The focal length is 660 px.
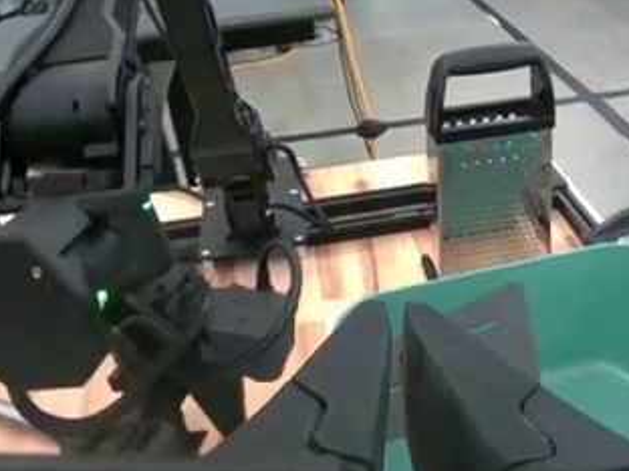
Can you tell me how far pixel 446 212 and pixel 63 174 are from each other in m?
0.388

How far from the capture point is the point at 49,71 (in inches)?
13.43

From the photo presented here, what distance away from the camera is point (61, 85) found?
0.334 meters

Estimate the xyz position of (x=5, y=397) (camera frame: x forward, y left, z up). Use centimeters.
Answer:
(62.8, 29.0, -15.2)

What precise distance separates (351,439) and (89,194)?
285 mm

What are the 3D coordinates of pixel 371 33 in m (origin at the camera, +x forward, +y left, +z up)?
(4.139, -0.372, 1.297)

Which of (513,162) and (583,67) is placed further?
(583,67)

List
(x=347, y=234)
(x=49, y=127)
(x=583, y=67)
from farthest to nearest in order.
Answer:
1. (x=583, y=67)
2. (x=347, y=234)
3. (x=49, y=127)

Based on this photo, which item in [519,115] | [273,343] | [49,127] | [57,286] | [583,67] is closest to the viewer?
[57,286]

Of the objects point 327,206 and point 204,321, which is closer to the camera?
point 204,321

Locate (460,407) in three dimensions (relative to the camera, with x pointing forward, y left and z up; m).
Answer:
(0.072, -0.016, -0.019)

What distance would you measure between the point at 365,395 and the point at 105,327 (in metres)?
0.244

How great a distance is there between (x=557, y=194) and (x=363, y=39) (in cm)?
354.1

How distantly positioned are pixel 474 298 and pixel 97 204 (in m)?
0.317

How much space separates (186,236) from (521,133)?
16.46 inches

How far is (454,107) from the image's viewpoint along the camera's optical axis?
0.576 m

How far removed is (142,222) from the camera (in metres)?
0.355

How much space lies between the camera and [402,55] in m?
3.754

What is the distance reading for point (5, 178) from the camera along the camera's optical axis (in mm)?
335

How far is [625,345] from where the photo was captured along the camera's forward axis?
53.6 cm

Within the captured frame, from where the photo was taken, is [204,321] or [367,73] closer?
[204,321]

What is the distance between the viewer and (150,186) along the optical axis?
1.096 feet

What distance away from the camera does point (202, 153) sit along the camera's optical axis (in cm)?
68.2
